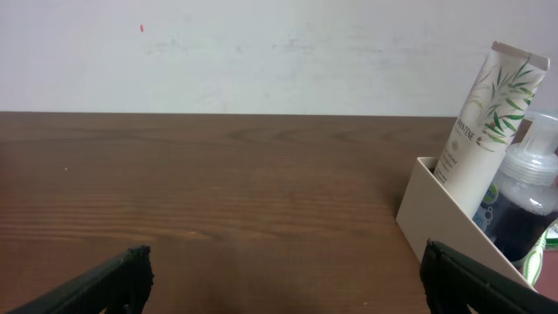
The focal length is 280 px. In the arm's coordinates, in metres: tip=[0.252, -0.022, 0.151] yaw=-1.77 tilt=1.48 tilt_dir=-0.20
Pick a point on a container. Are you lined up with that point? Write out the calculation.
Container: at (440, 214)
Going straight down, the gripper lands: below the image
Offset right in the image ≈ 0.154 m
Offset up in the image ≈ 0.132 m
Image right, in the arm's axes = (cos(yaw), sin(yaw)) = (cos(-1.77), sin(-1.77)) = (-0.198, -0.980)
Image up, in the arm's axes = (-sin(yaw), cos(yaw)) = (0.980, -0.198)
Move = offset right × image right + offset up × image up = 0.154 × (-0.198, -0.980) + 0.132 × (0.980, -0.198) = (0.099, -0.177) m
Goal = tip + move = (0.252, -0.022) + (0.099, -0.177) = (0.351, -0.199) m
Distance to move = √(0.099² + (-0.177)²) = 0.203 m
Lined up (within 0.02 m)? 0.203 ≥ 0.02, so no
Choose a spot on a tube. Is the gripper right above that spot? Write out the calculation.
Tube: at (481, 122)
Going straight down, the gripper lands: below the image
Offset right in the image ≈ 0.164 m
Offset up in the image ≈ 0.146 m
Image right, in the arm's axes = (cos(yaw), sin(yaw)) = (cos(-1.77), sin(-1.77)) = (-0.198, -0.980)
Image up, in the arm's axes = (-sin(yaw), cos(yaw)) = (0.980, -0.198)
Move = offset right × image right + offset up × image up = 0.164 × (-0.198, -0.980) + 0.146 × (0.980, -0.198) = (0.111, -0.190) m
Goal = tip + move = (0.252, -0.022) + (0.111, -0.190) = (0.363, -0.212) m
Distance to move = √(0.111² + (-0.190)²) = 0.220 m
Lined up (within 0.02 m)? 0.220 ≥ 0.02, so no
